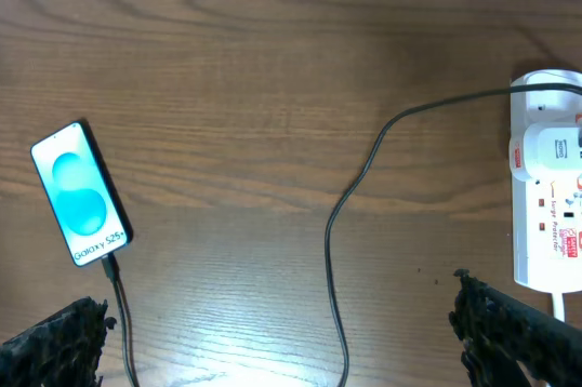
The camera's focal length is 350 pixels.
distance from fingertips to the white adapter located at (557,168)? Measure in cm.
30.9 cm.
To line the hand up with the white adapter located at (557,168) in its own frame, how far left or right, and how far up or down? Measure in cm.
Right: 23.6 cm; down: 2.8 cm.
